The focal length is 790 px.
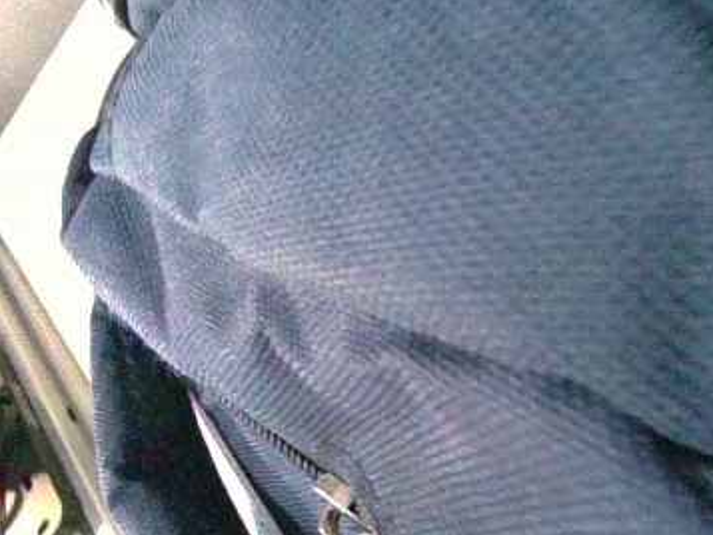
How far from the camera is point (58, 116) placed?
58.0 cm

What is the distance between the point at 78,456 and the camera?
41.5 centimetres

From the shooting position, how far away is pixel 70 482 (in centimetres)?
41.4

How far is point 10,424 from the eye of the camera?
44.9cm

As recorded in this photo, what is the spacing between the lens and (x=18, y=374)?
483mm

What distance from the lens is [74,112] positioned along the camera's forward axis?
0.566 meters

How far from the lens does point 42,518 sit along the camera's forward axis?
0.403 meters

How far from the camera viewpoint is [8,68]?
683 millimetres

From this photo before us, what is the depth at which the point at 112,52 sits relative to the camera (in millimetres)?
562
